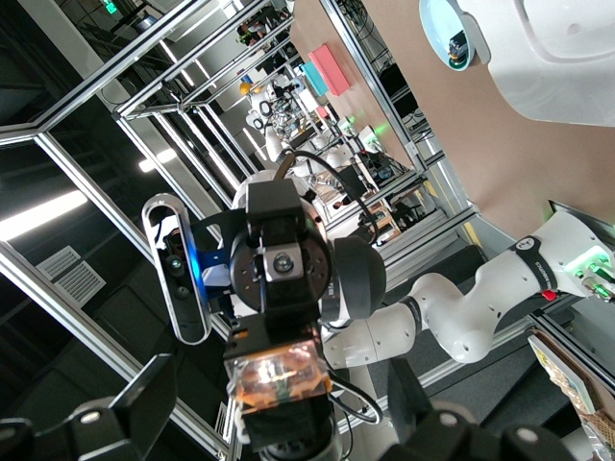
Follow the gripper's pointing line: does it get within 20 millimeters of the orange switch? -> no
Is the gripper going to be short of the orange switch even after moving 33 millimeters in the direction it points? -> yes
